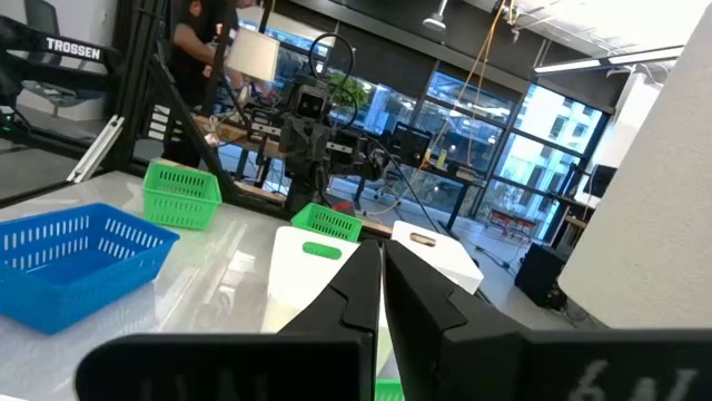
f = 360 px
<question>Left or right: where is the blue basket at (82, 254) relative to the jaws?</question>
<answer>Left</answer>
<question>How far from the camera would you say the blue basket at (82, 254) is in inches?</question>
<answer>~16.1 in</answer>
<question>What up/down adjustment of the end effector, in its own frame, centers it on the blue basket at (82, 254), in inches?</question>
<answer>Down 5.7 in</answer>
